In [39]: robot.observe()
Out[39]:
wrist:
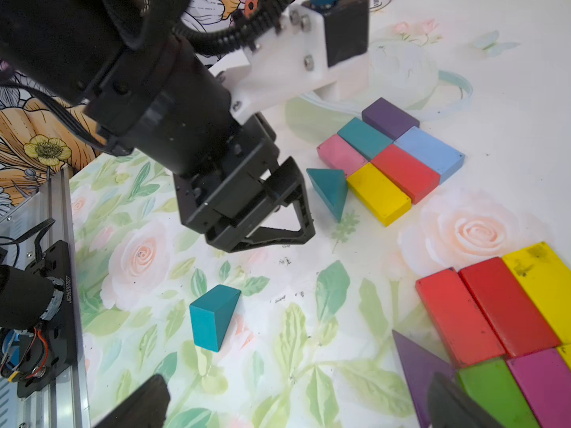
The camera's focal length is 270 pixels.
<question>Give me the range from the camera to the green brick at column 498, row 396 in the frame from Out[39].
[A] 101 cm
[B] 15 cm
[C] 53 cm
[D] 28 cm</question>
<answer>B</answer>
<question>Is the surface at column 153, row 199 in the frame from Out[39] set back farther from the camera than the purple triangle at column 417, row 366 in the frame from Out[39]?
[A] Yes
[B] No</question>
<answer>A</answer>
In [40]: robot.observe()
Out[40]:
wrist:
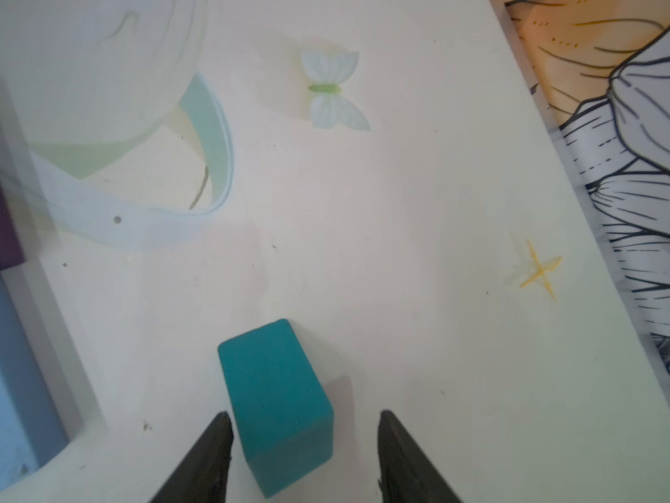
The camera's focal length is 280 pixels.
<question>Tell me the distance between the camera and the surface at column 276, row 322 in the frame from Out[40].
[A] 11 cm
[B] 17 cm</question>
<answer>A</answer>
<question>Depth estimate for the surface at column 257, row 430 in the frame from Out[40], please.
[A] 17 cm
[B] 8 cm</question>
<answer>B</answer>
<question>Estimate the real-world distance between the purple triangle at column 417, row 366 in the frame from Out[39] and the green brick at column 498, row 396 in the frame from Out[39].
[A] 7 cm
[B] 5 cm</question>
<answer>B</answer>
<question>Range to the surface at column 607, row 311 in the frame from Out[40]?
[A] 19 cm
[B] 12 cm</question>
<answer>A</answer>
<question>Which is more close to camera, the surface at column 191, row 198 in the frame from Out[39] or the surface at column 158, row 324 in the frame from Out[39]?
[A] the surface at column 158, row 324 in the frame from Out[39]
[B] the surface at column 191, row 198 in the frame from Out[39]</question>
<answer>B</answer>
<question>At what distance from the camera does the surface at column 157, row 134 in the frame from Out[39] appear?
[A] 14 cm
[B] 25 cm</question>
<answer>A</answer>
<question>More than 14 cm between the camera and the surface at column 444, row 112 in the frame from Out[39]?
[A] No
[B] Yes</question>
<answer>B</answer>
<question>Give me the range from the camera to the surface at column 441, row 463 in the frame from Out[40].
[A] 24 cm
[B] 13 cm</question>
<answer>B</answer>
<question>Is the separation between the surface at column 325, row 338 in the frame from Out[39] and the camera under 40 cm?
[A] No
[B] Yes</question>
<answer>B</answer>
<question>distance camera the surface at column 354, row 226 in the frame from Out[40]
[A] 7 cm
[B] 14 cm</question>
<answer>B</answer>
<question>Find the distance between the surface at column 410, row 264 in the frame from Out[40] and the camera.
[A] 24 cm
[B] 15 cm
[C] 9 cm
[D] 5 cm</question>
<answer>B</answer>
